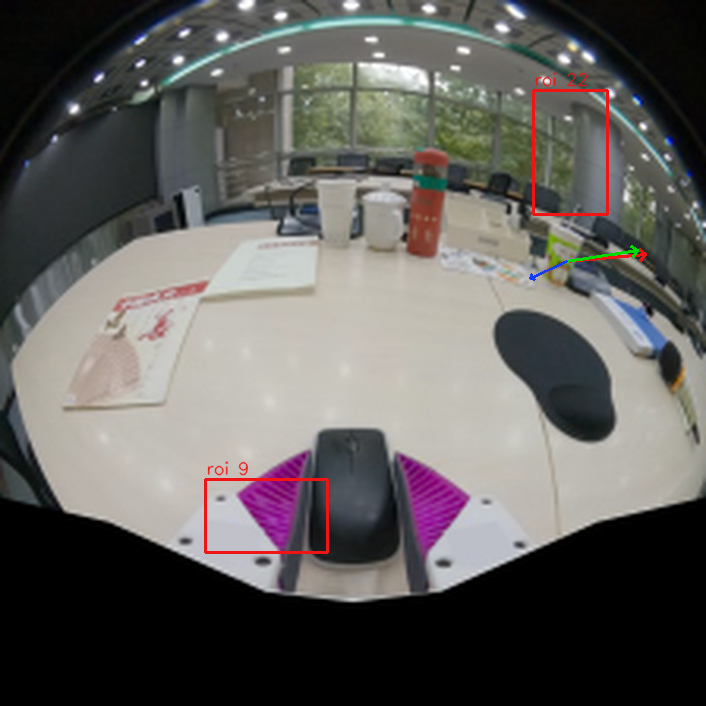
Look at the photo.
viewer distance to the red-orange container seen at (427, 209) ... 45.7 centimetres
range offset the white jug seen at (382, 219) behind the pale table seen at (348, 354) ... 18.1 centimetres
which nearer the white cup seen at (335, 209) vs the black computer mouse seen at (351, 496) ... the black computer mouse
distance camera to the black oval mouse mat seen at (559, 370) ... 27.3 centimetres
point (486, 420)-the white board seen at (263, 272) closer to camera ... point (486, 420)
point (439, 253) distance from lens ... 54.3 centimetres
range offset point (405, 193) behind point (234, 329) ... 110.5 centimetres
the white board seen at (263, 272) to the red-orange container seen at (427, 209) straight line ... 32.0 centimetres
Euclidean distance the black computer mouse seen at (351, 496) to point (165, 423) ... 19.3 centimetres
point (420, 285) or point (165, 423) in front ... point (165, 423)
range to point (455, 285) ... 43.3 centimetres
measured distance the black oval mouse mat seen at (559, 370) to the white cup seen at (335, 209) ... 46.8 centimetres
